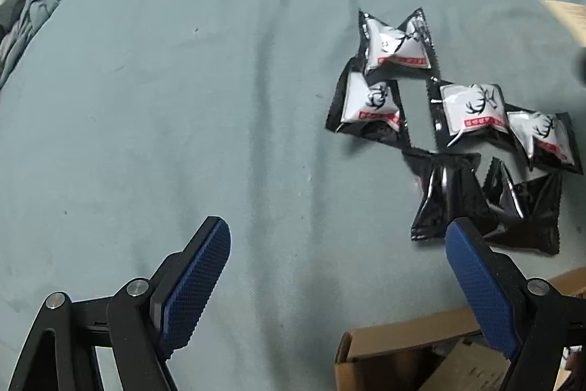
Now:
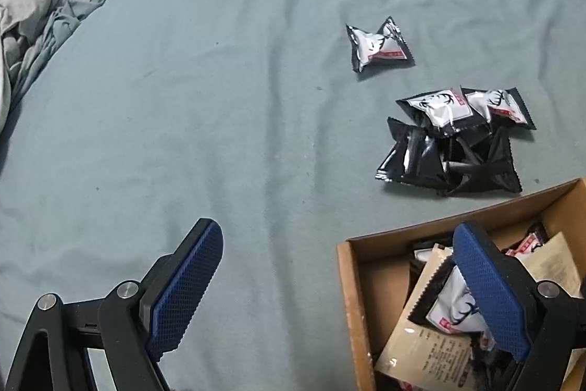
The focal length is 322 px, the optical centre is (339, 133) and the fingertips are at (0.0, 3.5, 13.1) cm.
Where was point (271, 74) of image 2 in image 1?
[259, 70]
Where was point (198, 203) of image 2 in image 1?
[169, 241]
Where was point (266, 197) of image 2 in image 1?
[250, 243]
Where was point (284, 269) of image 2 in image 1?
[273, 336]
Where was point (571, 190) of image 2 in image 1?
out of view
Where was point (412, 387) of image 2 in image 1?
out of view
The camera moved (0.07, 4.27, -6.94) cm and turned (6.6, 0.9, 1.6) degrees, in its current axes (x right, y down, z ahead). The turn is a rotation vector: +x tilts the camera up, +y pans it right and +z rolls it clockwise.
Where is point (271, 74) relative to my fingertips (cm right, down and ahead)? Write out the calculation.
Same point in image 1: (259, 70)
Lens distortion: small
With the camera's turn undone = (259, 70) rotated by (-6.6, -0.9, -1.6) degrees = (254, 110)
Shift in y = 110 - 74 = 36 px
Pixels from centre = 110 - 133 = -23 px
Depth = (focal length · move down - pixels from centre · move ahead) / shift = (322 · 4.27 - (-23) · (-6.94)) / 36 = (1374.94 - 159.62) / 36 = 1215.32 / 36 = 33.8 cm
Right of the camera ≈ -7.3 cm
Down from the camera ≈ -6.3 cm
From the fingertips = (right, down, depth) - fingertips = (-7.3, -6.3, 33.8) - (0.0, 3.5, 13.1) = (-7.3, -9.8, 20.7) cm
Would closing now pinch that exact spot? no
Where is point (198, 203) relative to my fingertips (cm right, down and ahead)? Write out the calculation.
Same point in image 1: (169, 241)
Lens distortion: too large to triangulate
Depth by eye ≈ 25.6 cm
Right of the camera ≈ -12.2 cm
Down from the camera ≈ 6.1 cm
From the fingertips = (right, down, depth) - fingertips = (-12.2, 6.1, 25.6) - (0.0, 3.5, 13.1) = (-12.2, 2.6, 12.5) cm
Would closing now pinch that exact spot? no
